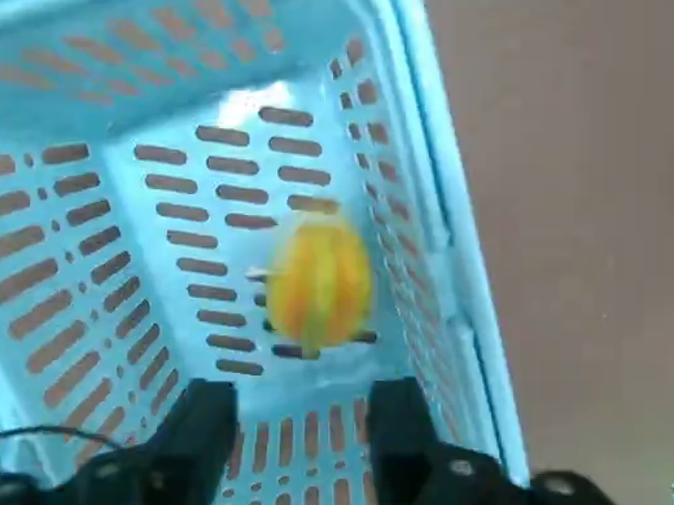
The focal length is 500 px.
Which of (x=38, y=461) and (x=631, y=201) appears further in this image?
(x=631, y=201)

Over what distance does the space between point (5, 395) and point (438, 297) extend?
0.202 meters

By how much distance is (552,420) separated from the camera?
0.431 meters

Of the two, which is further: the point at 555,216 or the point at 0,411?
the point at 555,216

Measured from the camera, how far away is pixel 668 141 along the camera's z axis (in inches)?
14.63

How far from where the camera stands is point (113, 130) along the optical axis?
0.346 meters

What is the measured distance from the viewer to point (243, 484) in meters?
0.339

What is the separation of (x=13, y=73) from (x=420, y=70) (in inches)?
7.15

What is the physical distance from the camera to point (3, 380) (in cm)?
22.9

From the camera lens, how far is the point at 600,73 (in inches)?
14.05

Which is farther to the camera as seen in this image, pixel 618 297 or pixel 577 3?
pixel 618 297

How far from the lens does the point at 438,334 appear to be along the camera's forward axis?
241mm

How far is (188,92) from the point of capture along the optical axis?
335 mm

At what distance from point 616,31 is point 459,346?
0.280 meters

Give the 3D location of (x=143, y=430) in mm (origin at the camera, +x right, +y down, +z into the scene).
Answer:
(-126, 116, 327)

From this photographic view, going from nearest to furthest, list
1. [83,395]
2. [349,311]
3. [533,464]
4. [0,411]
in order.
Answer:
[0,411] < [83,395] < [349,311] < [533,464]

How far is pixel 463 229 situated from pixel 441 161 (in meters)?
0.029

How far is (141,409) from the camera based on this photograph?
0.329m

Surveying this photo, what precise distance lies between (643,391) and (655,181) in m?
0.181

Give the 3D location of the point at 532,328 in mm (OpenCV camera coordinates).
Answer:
(159, 62, 408)

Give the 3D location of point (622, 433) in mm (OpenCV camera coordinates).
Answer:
(249, 158, 437)

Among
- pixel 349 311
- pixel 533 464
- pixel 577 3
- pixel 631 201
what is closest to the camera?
pixel 349 311

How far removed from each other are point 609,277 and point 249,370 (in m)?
0.298
